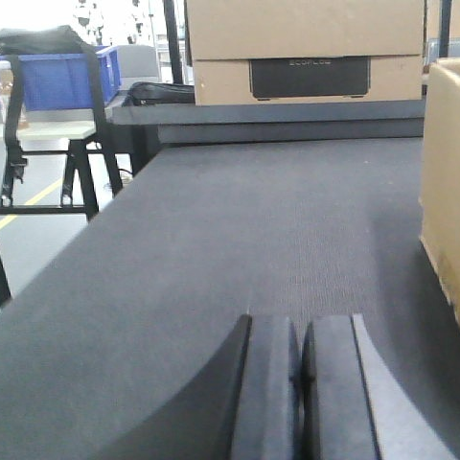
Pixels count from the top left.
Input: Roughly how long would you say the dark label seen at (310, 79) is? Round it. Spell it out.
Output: twenty-four centimetres
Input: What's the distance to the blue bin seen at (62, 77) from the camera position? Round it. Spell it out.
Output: one hundred forty-four centimetres
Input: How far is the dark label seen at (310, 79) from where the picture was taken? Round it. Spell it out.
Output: ninety-seven centimetres
